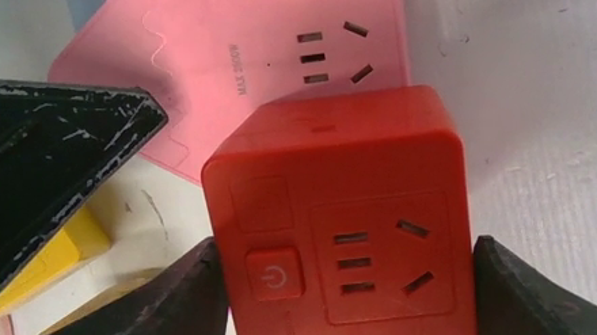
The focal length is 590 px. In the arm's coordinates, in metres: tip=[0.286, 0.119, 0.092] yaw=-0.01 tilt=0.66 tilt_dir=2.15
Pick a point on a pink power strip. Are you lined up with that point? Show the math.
Pink power strip: pixel (255, 50)
Where the gripper would land, going straight down: (357, 252)
Gap right in the image ≈ -0.049 m
Gap up in the image ≈ 0.044 m
Image right, in the arm's axes = (cos(yaw), sin(yaw)) = (cos(-0.01), sin(-0.01)) = (1.000, -0.010)
Image up, in the arm's axes = (-sin(yaw), cos(yaw)) = (0.010, 1.000)
Move = gap right * image right + gap up * image up = -0.049 * (1.000, -0.010) + 0.044 * (0.010, 1.000) = (-0.049, 0.044) m
Target = tip + move = (0.286, 0.119) + (-0.049, 0.044) = (0.237, 0.163) m
Distance to move = sqrt((-0.049)^2 + 0.044^2) = 0.066 m
Lined up (within 0.02 m)? 0.066 >= 0.02, so no
